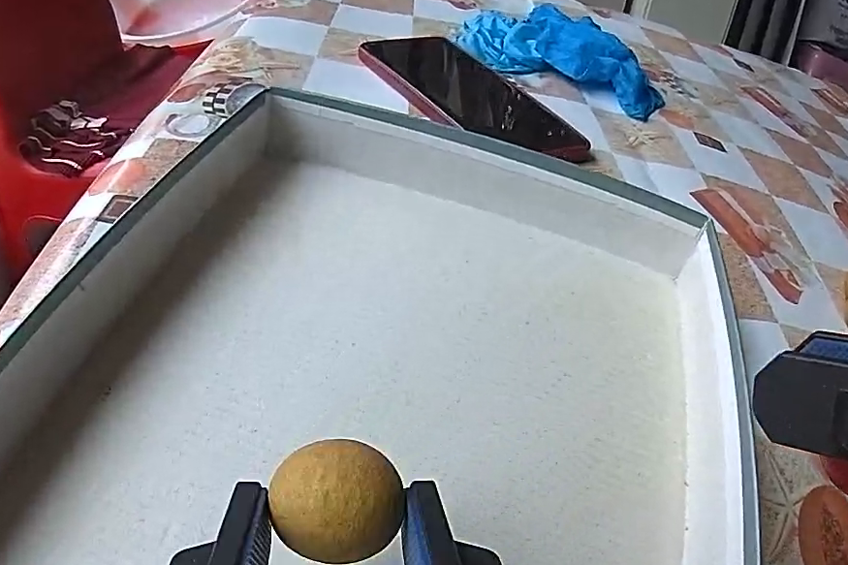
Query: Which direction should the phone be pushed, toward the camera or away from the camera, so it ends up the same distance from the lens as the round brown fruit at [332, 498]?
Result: toward the camera
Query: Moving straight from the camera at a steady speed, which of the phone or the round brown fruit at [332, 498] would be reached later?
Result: the phone
